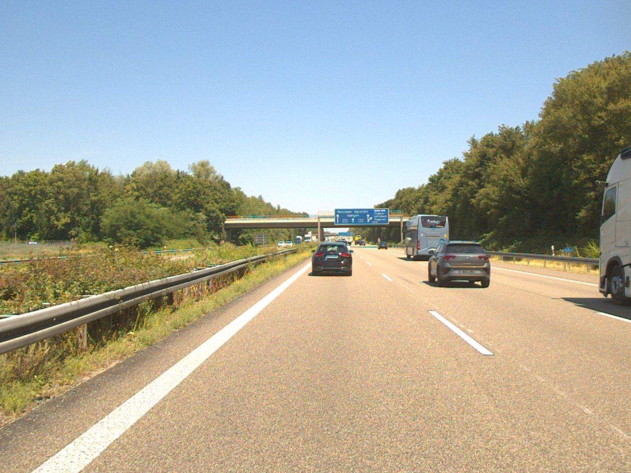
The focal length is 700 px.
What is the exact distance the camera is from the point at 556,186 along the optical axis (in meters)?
58.0

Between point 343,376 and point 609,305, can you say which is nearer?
point 343,376

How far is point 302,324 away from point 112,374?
5.23 m

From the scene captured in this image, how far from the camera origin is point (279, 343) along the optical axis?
10558 mm

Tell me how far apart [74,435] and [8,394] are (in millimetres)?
1211

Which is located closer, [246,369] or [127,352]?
[246,369]

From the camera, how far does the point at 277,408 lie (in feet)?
21.1

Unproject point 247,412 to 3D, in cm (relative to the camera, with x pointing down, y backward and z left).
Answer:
(150, -629, 61)

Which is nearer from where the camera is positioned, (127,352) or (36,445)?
(36,445)

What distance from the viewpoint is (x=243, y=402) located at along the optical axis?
6.76m

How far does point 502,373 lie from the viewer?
26.6 ft

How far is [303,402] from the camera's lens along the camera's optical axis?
6638mm

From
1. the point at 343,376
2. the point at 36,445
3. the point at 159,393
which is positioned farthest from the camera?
the point at 343,376

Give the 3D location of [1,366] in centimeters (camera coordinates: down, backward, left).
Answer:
(120, -694, 301)

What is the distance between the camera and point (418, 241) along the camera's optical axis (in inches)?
2115

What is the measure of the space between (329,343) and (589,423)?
16.7 ft

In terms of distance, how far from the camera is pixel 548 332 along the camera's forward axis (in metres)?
11.9

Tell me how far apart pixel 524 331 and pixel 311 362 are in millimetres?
4875

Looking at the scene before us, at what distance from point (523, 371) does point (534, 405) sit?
6.07 ft

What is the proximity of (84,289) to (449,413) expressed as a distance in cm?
569

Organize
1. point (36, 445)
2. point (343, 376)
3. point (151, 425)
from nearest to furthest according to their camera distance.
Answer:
point (36, 445)
point (151, 425)
point (343, 376)

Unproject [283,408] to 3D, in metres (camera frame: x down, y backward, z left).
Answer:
(1.50, -6.40, 0.29)

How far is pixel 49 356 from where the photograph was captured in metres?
7.74
